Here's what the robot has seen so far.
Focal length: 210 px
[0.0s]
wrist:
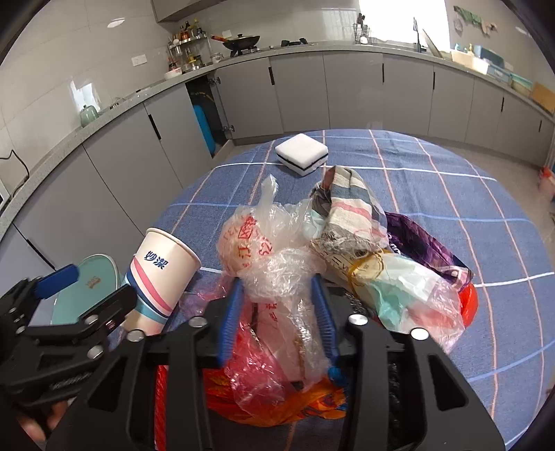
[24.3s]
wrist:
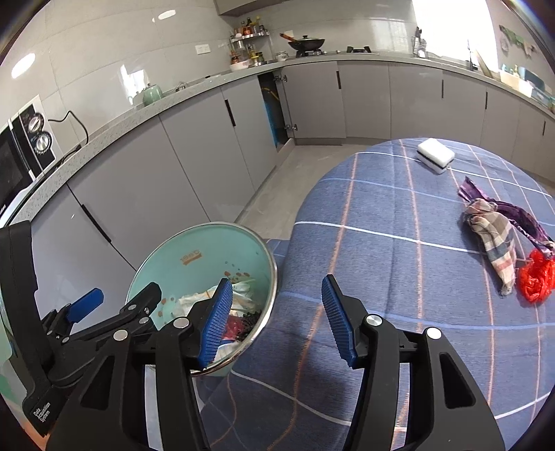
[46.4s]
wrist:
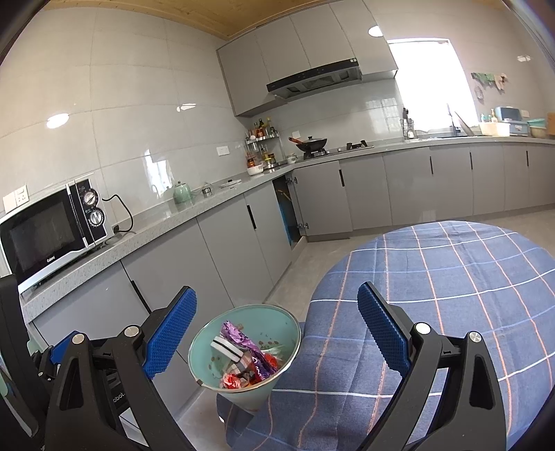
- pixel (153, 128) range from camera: 1246 mm
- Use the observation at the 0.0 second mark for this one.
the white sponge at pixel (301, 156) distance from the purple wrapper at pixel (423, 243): 195 mm
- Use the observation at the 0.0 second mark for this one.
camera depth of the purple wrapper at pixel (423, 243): 140 mm
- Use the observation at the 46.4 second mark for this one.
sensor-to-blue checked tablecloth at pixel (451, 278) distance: 299 mm
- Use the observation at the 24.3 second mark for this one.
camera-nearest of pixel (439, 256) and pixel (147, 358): pixel (147, 358)
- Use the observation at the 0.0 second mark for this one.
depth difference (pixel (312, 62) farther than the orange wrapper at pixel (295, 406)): 1048 mm
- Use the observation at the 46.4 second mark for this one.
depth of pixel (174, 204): 1340 mm
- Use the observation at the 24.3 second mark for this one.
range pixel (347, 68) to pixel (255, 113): 802 mm
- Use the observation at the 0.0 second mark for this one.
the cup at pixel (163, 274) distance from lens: 148 mm
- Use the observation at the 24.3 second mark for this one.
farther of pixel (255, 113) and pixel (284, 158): pixel (284, 158)
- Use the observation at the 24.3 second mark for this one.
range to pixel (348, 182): 282 mm
